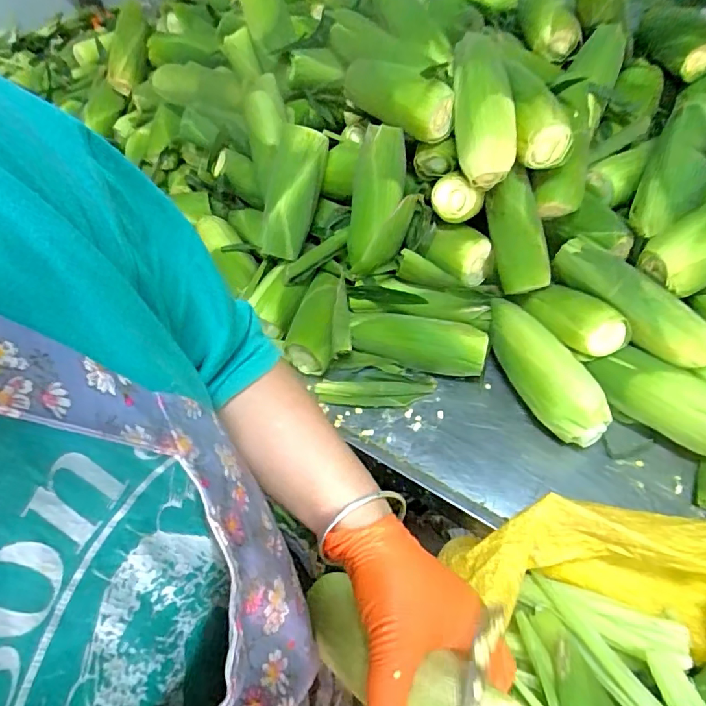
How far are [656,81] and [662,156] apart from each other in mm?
186

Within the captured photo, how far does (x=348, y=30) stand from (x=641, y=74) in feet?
1.448

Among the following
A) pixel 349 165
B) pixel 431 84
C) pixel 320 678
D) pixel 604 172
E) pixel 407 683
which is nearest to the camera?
pixel 407 683

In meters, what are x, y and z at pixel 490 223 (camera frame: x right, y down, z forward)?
(0.184, -0.174, 0.650)

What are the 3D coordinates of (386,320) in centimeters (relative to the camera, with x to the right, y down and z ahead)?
(4.7, -4.6, 68.5)

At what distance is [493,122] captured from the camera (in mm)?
578

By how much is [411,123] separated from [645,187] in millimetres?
313

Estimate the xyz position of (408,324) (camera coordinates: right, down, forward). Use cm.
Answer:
(7.7, -3.9, 67.7)

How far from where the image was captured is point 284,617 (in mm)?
241

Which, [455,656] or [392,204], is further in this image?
[392,204]

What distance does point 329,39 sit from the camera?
0.780 meters

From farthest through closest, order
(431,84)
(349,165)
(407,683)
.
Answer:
(349,165), (431,84), (407,683)

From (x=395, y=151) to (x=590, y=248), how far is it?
29.2 centimetres

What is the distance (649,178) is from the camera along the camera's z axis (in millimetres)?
616

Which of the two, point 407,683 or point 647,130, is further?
point 647,130

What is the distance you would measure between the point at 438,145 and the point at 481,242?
0.143 metres

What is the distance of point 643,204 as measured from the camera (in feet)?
2.040

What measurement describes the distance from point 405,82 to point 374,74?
5.6 centimetres

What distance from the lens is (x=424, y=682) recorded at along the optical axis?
0.899 ft

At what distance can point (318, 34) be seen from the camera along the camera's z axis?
0.800m

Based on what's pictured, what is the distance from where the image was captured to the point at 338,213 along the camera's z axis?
2.687 ft

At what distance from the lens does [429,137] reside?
0.648 m

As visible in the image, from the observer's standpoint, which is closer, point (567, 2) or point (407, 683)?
point (407, 683)
